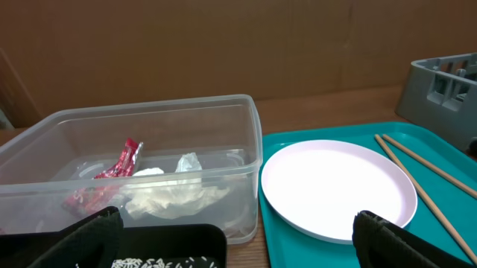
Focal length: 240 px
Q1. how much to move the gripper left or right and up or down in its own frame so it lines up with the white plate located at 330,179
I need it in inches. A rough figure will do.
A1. right 5 inches / down 5 inches

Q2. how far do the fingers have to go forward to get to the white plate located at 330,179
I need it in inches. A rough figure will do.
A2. 8 inches

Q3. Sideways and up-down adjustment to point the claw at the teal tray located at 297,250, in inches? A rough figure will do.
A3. right 2 inches / down 6 inches

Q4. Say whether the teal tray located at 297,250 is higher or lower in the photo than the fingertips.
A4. lower

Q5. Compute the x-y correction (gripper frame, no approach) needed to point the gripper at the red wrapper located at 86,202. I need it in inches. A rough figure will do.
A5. left 6 inches / down 4 inches

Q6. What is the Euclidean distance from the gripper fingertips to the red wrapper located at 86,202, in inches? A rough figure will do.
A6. 8 inches

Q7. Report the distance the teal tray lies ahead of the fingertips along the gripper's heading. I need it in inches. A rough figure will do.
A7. 4 inches

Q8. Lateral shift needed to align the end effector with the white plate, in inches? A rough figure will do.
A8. right 5 inches

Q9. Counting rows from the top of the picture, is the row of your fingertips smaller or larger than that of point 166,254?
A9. smaller

